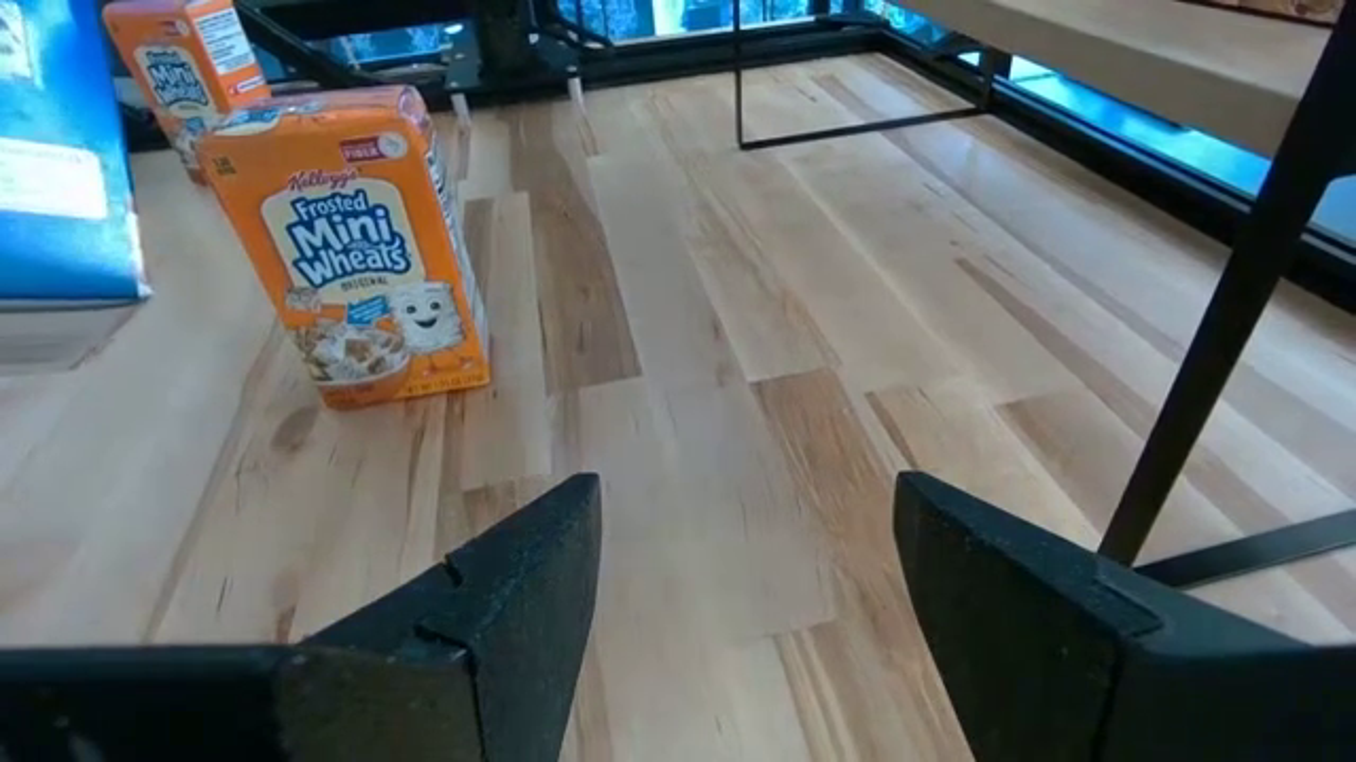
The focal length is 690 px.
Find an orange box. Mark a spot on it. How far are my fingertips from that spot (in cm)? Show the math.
Where the fingertips would meet: pixel (759, 498), depth ≈ 10.9 cm
Orange box: pixel (323, 161), depth ≈ 24.3 cm
Ahead = object depth - fingertip depth = 24.3 - 10.9 = 13.4 cm
Right of the fingertips ≈ -14.2 cm
Down from the fingertips ≈ -9.7 cm
Distance = sqrt(ahead^2 + right^2 + down^2) = sqrt(13.4^2 + (-14.2)^2 + (-9.7)^2) = 21.8 cm
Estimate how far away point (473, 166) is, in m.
0.527
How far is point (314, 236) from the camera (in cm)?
25.8
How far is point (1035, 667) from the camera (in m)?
0.069
